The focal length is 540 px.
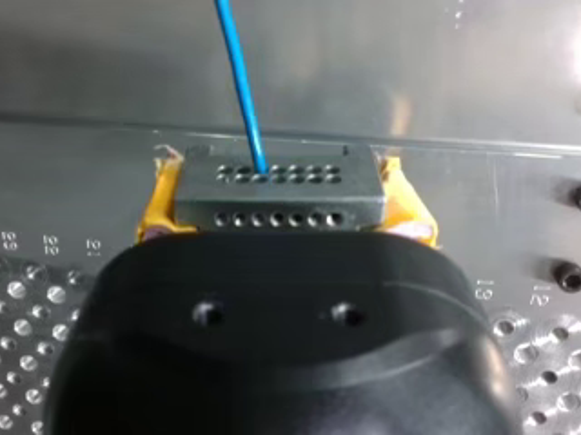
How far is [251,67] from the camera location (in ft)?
0.64

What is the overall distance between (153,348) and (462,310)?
40mm

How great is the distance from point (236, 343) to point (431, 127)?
147 millimetres

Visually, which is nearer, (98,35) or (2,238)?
(98,35)

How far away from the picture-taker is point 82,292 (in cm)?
23.9

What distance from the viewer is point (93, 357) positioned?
65 mm

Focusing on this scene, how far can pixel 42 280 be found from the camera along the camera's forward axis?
0.788 ft

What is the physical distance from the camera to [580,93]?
18.2cm

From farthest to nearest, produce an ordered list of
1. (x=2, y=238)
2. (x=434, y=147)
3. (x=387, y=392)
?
(x=2, y=238) → (x=434, y=147) → (x=387, y=392)

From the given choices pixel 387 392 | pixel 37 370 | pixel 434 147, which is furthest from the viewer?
pixel 37 370

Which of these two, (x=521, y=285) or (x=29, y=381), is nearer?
(x=521, y=285)

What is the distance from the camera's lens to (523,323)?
0.21m

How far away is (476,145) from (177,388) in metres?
0.16

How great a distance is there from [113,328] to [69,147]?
6.62 inches

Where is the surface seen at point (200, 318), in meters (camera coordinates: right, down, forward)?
(-0.012, 0.013, 0.069)

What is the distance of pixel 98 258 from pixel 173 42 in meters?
0.10

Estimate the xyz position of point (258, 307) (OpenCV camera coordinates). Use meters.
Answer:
(-0.004, 0.011, 0.068)

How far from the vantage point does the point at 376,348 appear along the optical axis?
0.208 feet

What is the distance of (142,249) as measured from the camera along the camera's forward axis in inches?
3.13

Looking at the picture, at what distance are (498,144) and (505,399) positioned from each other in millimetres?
139

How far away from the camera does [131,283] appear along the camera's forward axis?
0.07 m

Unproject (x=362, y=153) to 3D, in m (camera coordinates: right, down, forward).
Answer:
(0.016, -0.015, 0.126)

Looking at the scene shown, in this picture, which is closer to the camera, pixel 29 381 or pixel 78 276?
pixel 78 276
